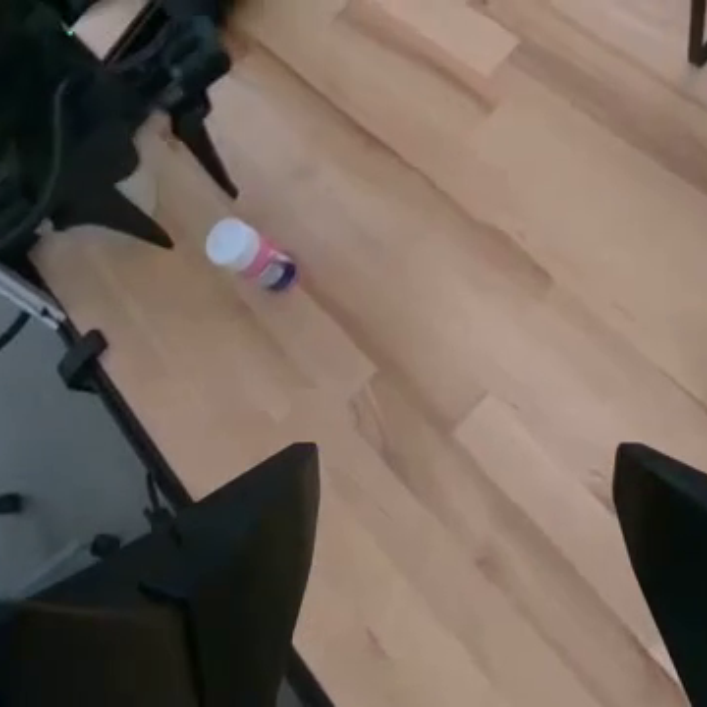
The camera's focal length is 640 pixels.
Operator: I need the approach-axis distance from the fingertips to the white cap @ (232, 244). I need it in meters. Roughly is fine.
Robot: 0.39 meters
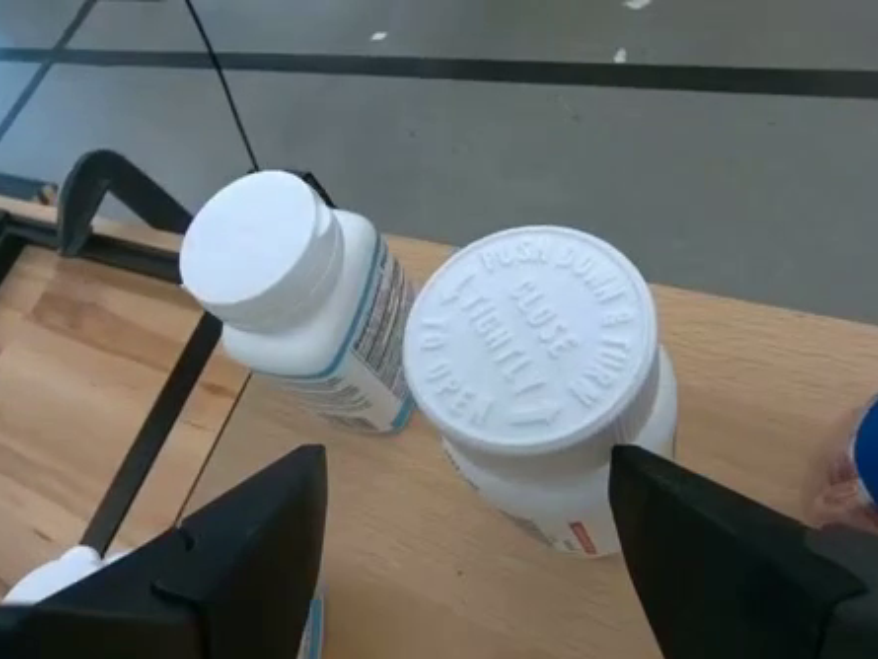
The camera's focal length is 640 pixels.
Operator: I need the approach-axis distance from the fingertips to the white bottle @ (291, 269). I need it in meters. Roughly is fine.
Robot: 0.05 meters
